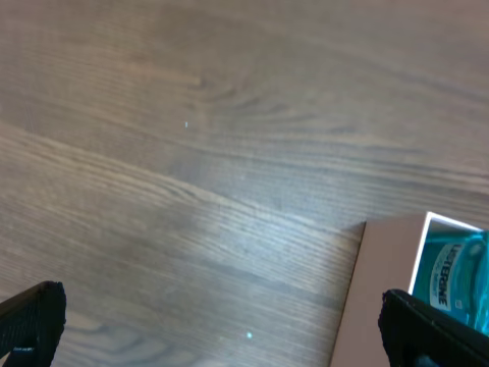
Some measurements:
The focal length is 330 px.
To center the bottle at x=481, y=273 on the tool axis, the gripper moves 180 millimeters right and 82 millimeters down.
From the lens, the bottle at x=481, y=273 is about 226 millimeters away.
